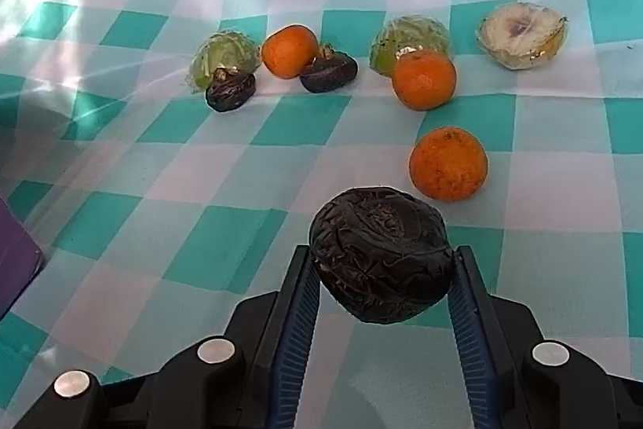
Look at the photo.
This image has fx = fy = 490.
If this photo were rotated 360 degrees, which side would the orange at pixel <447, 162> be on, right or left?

right

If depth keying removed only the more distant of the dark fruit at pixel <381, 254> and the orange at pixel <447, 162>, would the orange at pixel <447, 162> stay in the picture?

no

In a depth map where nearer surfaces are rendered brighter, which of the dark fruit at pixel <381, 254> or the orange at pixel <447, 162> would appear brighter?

the dark fruit

